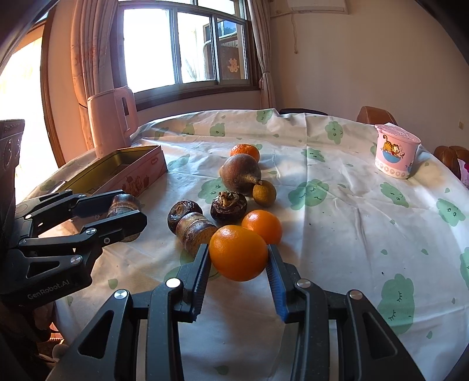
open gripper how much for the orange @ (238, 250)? about 37 millimeters
